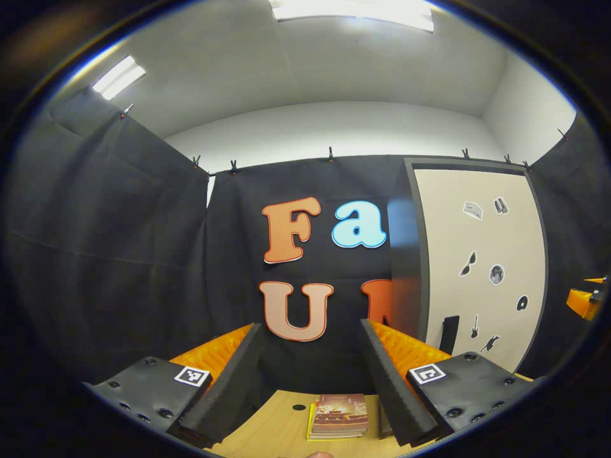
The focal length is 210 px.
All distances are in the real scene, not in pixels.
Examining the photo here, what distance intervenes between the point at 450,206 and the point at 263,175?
0.93 metres

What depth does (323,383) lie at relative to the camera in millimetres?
659

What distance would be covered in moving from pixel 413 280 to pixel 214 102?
2.79m

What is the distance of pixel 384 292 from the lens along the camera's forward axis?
723mm

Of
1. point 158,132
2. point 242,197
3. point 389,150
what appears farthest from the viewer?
point 158,132

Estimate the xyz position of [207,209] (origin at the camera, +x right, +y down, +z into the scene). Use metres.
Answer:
(-0.531, -0.119, 1.010)

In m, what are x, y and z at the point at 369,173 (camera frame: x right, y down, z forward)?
(0.318, -0.316, 0.944)

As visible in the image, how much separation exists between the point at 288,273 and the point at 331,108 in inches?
86.49

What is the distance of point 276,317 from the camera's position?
80.6 cm

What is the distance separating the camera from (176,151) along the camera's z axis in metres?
0.81

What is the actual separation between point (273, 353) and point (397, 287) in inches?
25.41

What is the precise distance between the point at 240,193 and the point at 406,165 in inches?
34.24

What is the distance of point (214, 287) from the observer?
86.6 cm

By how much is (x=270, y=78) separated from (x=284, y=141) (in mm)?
920

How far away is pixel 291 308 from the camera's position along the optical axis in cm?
81.1

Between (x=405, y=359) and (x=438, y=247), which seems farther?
(x=438, y=247)

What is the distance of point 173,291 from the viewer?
2.273 feet

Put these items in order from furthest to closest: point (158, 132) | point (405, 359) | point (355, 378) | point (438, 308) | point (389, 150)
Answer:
point (158, 132)
point (389, 150)
point (355, 378)
point (438, 308)
point (405, 359)

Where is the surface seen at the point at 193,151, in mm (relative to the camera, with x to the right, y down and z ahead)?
(-1428, -1108, 2117)

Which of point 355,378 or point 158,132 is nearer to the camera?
point 355,378

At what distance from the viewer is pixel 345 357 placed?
0.68 metres

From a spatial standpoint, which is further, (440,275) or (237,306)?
(237,306)

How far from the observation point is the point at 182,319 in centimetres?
67.9
